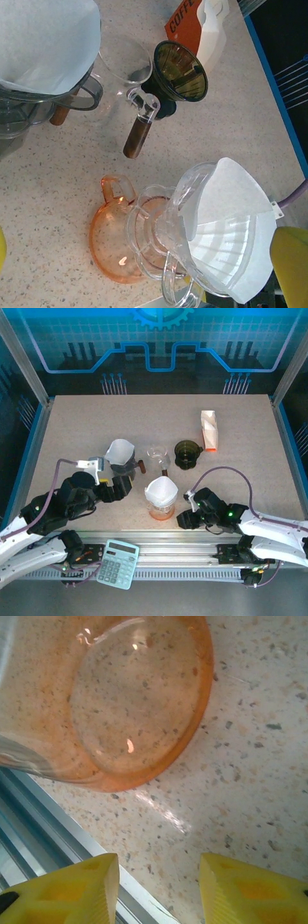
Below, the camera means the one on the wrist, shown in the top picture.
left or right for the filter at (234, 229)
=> Right.
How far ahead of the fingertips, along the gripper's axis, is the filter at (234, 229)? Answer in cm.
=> 9.5 centimeters.
